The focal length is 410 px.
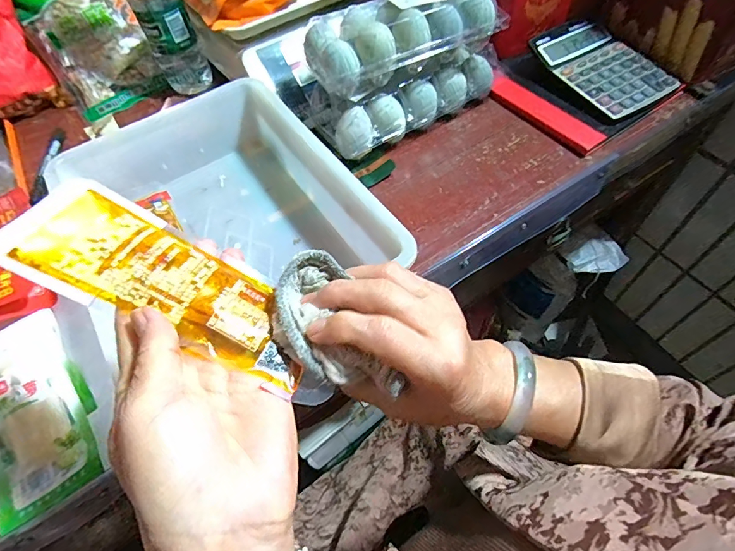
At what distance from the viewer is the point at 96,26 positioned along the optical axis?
0.593 metres

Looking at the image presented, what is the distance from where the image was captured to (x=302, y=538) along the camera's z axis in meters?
0.622

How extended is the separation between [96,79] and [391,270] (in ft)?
2.036

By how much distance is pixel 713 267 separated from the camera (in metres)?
0.867

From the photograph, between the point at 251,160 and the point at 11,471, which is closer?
the point at 11,471

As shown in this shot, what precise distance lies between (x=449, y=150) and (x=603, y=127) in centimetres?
19.4

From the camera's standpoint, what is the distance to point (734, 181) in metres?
0.767

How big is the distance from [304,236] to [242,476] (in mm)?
307

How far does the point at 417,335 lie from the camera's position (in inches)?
8.19

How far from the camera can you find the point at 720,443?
253mm

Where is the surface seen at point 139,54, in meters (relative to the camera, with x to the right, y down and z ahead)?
(-0.343, -0.333, 0.620)

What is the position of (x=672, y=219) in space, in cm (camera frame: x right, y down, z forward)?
(69.6, -12.9, 91.8)

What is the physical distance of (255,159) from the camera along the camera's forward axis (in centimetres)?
52.1

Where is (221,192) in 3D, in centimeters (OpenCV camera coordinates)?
(-17.7, -10.1, 50.1)

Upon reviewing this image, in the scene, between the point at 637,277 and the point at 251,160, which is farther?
the point at 637,277

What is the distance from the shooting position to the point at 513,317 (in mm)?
1192

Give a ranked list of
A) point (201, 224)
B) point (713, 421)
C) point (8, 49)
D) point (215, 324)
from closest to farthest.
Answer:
point (215, 324), point (713, 421), point (201, 224), point (8, 49)

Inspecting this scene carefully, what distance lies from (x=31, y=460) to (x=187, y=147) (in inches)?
13.77

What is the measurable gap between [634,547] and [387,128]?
0.441 metres

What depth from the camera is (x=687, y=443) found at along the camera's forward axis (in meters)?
0.267

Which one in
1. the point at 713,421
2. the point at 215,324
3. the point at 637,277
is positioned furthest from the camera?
the point at 637,277

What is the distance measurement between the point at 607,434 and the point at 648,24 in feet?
2.026

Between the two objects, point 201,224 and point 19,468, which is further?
point 201,224
